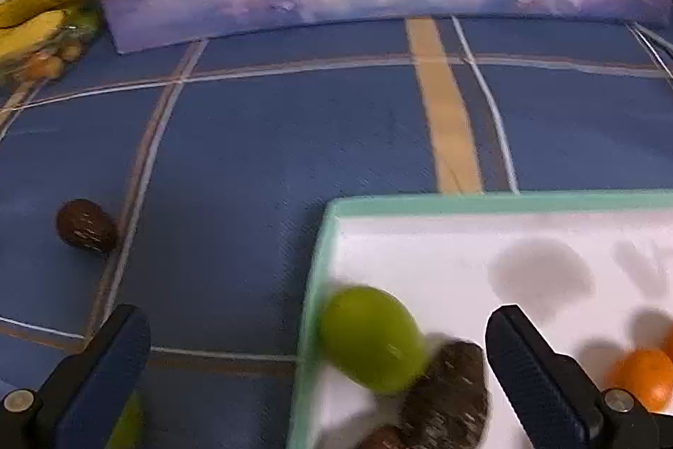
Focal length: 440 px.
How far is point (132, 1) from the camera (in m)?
0.369
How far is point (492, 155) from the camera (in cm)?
24.9
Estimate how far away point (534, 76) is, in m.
0.293
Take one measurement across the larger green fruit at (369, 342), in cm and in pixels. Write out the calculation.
True size ≈ 3.7 cm
Edge pixels: (342, 372), (402, 306)
Size in pixels = √((402 − 342)² + (372 − 306)²) = 89 px
